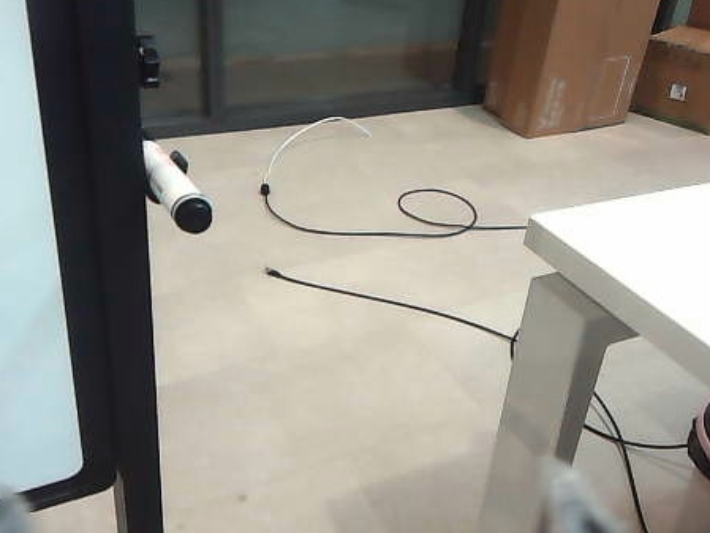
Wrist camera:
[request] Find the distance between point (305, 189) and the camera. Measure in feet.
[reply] 7.3 ft.
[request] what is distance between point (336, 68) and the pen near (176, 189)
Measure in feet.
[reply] 8.2 ft.
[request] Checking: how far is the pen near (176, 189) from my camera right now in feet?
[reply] 1.0 ft.
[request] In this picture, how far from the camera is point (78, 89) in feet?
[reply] 0.9 ft.
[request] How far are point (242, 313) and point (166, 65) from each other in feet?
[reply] 3.7 ft.
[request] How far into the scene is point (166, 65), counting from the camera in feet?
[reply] 7.8 ft.
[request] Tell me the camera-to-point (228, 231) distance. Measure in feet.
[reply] 6.5 ft.
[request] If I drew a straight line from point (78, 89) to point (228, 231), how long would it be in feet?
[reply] 5.6 ft.
